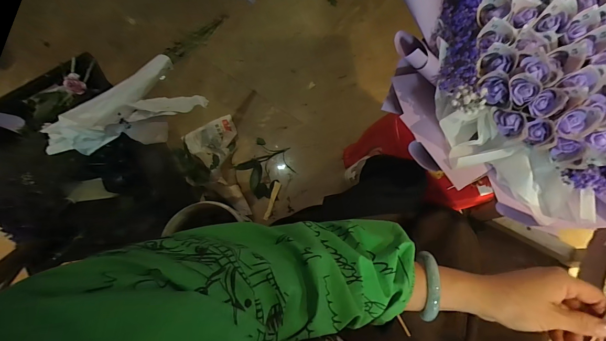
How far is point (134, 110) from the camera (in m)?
0.708
